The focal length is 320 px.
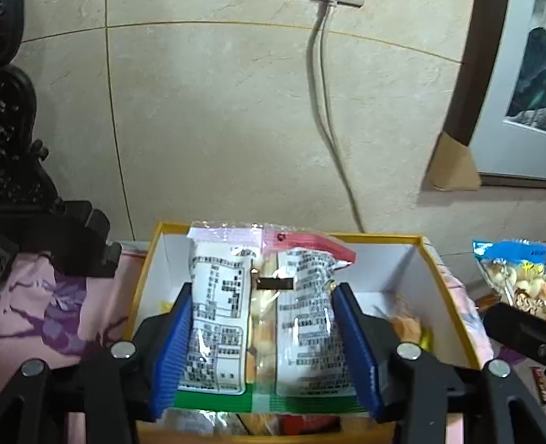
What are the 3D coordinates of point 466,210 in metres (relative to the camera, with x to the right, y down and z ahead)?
(0.392, -0.020, 0.567)

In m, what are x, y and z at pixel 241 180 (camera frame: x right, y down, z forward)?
(-0.044, -0.059, 0.450)

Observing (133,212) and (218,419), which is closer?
(218,419)

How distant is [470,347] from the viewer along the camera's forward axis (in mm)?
259

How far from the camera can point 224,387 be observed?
9.9cm

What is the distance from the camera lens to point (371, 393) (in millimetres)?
69

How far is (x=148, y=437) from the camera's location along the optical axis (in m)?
0.200

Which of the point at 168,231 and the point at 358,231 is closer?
the point at 168,231

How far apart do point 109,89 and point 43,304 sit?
1.008 feet

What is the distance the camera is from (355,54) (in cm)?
35.2

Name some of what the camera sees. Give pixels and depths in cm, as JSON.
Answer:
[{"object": "open yellow box", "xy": [150, 288], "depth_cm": 31.7}]

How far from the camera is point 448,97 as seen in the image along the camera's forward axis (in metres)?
0.404

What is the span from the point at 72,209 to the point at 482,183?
2.051 feet

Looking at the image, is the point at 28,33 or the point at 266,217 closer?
the point at 28,33

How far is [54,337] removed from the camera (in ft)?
1.070

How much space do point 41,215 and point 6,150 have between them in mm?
98

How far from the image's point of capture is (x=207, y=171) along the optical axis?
43.3 cm

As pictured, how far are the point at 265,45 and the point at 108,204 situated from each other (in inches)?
12.59
